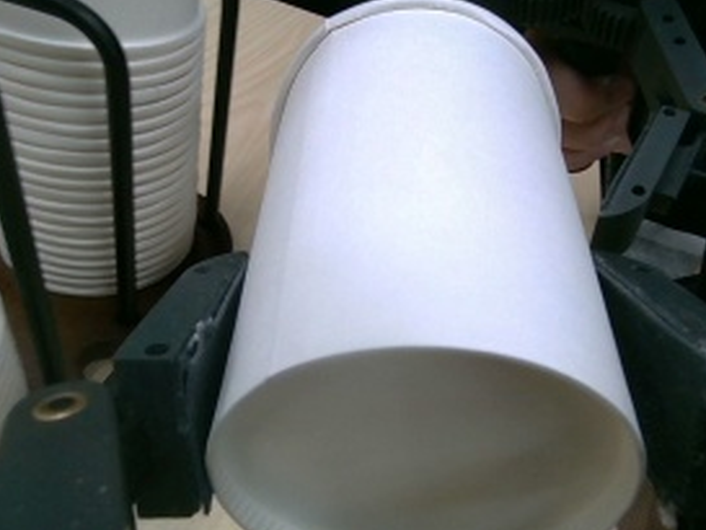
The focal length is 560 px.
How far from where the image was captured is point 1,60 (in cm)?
15.3

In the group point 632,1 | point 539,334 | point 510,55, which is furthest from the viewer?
point 632,1

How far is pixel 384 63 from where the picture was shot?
93mm

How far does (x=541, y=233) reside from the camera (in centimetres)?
7.3

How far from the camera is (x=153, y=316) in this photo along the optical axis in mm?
76

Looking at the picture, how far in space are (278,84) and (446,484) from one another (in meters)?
0.37

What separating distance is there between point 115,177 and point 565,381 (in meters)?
0.14

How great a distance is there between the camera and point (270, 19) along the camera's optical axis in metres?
0.49

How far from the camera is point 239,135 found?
34.1cm

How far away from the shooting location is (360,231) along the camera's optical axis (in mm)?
70

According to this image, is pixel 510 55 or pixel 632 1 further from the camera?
pixel 632 1

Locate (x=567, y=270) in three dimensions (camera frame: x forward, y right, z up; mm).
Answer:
(72, 28, -1)

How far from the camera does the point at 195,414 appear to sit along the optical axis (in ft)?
0.23

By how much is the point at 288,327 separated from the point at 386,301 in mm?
12

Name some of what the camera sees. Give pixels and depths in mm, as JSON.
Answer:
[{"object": "cup", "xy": [422, 267], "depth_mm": 65}]

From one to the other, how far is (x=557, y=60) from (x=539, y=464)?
0.565 ft

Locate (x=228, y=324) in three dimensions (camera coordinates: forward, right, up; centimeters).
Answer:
(8.1, -1.8, -0.9)

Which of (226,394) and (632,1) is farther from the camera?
(632,1)
